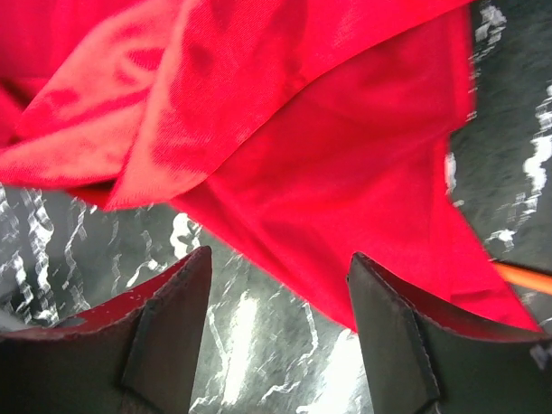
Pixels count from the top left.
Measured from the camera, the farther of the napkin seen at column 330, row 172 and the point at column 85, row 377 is the napkin seen at column 330, row 172.
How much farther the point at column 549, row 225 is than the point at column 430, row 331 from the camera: 4.0 inches.
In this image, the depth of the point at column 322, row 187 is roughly 7.9 inches.
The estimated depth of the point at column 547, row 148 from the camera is 6.3 inches.
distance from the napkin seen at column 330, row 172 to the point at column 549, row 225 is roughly 4.4 inches
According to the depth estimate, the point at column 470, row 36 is 6.2 inches from the camera.
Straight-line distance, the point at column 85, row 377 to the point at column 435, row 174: 6.8 inches.
